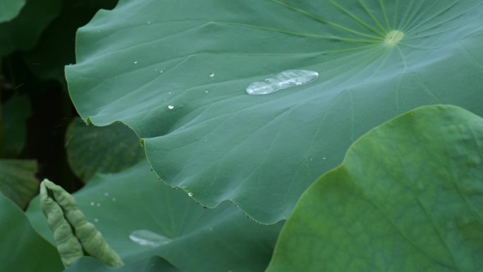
Relative to the camera, pixel (223, 126) sits at a depth of 3.9 feet.
The distance between the camera and the water droplet at (282, 81) comes out to 4.1 feet.
Pixel (197, 27) lies at roughly 4.4 feet from the camera.
Of pixel (401, 191) and pixel (167, 78), the more remote from the camera is pixel (167, 78).
The distance separating pixel (223, 126) and the water droplet at (282, 81) is roughly 0.4 feet.
Pixel (167, 78) and pixel (197, 27) are 0.3 feet apart.
